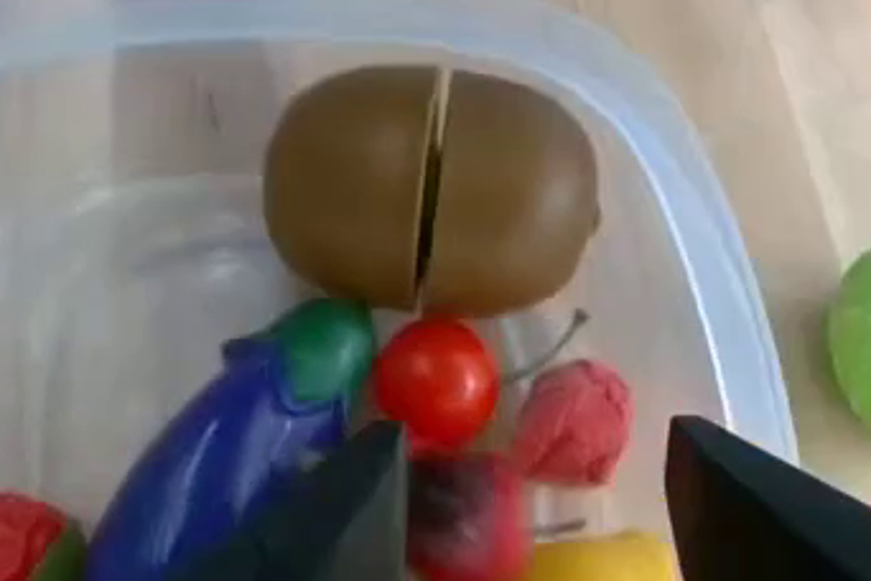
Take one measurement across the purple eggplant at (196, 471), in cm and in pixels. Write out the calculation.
Actual span: about 6.1 cm
Edge pixels: (90, 565), (370, 320)
Span in pixels = sqrt((370 - 90)^2 + (565 - 320)^2) = 372 px
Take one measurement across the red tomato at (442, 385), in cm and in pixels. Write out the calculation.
Actual span: about 2.4 cm
Edge pixels: (396, 332), (483, 432)
Span in pixels = sqrt((483 - 396)^2 + (432 - 332)^2) = 133 px
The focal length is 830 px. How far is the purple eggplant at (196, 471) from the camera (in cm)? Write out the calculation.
Distance from the camera = focal length * actual span / span in pixels = 830 * 6.1 / 372 = 13.6 cm
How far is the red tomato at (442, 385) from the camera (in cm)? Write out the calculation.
Distance from the camera = focal length * actual span / span in pixels = 830 * 2.4 / 133 = 15.0 cm
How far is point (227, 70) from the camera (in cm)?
19.9
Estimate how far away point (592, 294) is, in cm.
20.0
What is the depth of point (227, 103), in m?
0.20
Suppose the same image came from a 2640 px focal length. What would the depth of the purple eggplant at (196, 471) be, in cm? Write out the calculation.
Distance from the camera = focal length * actual span / span in pixels = 2640 * 6.1 / 372 = 43.3 cm
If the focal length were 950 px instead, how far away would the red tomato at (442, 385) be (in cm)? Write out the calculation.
Distance from the camera = focal length * actual span / span in pixels = 950 * 2.4 / 133 = 17.1 cm
